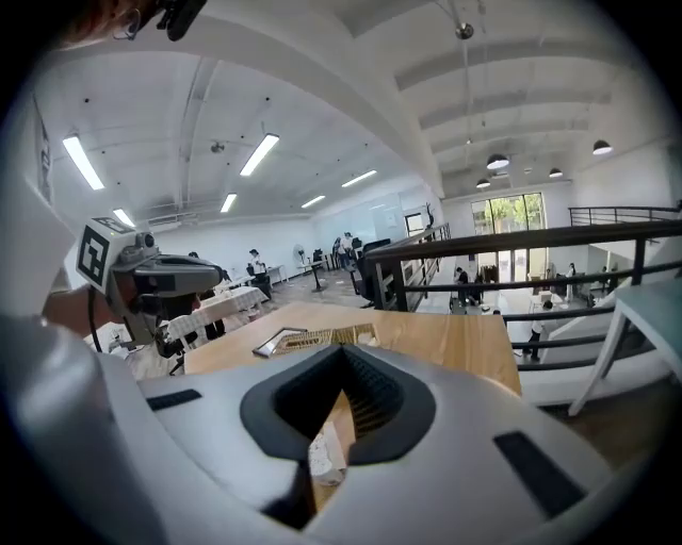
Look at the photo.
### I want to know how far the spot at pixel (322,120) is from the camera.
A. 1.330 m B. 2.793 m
B

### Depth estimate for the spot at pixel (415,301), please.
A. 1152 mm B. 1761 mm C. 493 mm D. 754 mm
B

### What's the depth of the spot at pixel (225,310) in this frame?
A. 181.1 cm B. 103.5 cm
A

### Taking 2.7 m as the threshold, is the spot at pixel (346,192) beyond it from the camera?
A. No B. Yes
B

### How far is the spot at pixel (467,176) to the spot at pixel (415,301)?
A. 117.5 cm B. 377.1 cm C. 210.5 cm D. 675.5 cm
D

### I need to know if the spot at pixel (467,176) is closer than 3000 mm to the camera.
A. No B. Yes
A

